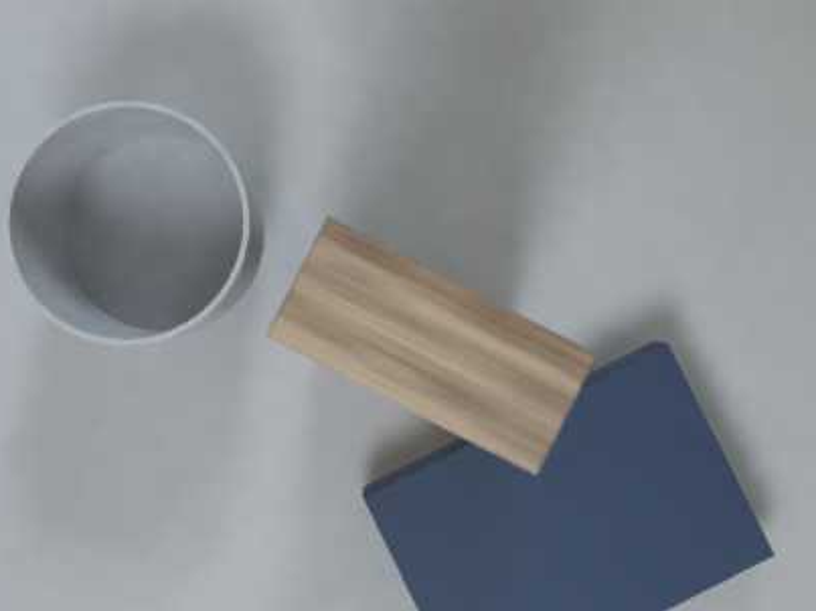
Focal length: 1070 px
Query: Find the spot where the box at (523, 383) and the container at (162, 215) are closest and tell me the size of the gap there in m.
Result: 0.028 meters.
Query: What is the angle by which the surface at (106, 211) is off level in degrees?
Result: 0 degrees.
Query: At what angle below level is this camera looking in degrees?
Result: 89 degrees.
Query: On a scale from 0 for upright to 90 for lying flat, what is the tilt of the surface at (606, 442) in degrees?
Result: 90 degrees.
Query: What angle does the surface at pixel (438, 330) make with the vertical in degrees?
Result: 90 degrees.
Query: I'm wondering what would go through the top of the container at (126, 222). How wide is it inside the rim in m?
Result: 0.077 meters.
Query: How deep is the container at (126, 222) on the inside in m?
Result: 0.054 meters.
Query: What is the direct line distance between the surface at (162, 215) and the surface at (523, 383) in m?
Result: 0.211 meters.
